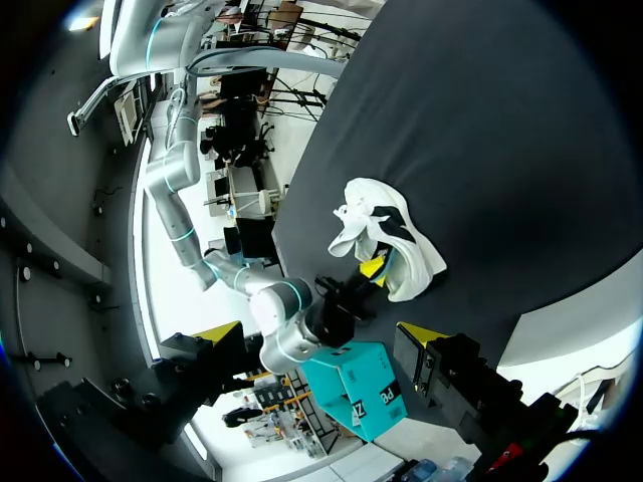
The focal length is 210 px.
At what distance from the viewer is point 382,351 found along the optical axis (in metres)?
0.53

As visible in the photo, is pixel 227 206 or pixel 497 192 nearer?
pixel 497 192

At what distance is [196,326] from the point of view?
2.67 meters

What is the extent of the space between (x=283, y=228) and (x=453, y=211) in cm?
87.1

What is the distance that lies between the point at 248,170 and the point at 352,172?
409.4 cm

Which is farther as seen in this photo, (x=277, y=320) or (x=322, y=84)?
(x=322, y=84)

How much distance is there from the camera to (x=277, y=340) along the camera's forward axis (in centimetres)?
41.2

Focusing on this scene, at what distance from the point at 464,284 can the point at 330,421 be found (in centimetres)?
378.1

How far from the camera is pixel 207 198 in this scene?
3.49m

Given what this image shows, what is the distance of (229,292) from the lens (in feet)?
10.06

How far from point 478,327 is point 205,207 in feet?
13.20

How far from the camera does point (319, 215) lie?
2.331ft

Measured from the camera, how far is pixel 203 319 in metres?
2.75

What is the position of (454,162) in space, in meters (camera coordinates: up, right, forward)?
(0.139, 0.222, 0.279)

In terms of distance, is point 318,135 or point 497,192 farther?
point 318,135

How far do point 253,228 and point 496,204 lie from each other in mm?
2149

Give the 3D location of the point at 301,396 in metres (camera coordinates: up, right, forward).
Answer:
(-1.980, -0.234, 2.290)

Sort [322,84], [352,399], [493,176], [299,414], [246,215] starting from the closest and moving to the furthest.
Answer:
[493,176] < [352,399] < [322,84] < [299,414] < [246,215]

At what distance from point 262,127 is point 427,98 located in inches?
151.13

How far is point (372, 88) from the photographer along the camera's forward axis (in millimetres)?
375

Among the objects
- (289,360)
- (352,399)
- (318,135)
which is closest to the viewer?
(289,360)

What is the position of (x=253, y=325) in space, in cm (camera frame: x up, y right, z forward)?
(-123.1, -101.7, 300.8)

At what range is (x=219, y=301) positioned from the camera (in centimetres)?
295.3
